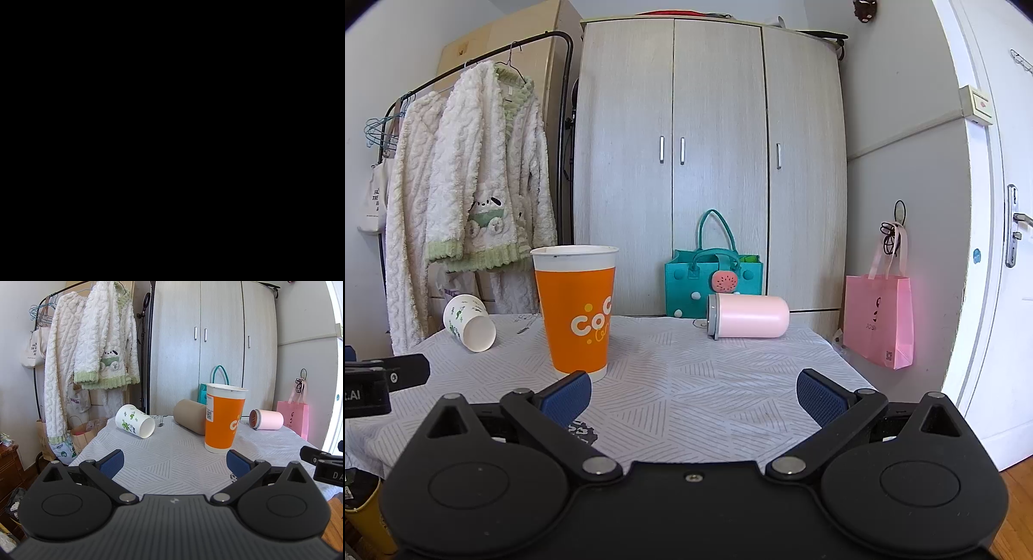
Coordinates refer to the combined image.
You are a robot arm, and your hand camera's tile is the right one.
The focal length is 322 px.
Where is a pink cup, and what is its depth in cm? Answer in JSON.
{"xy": [748, 315], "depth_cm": 43.1}
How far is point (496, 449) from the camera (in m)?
0.06
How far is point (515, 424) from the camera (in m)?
0.07
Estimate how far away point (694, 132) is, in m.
1.03
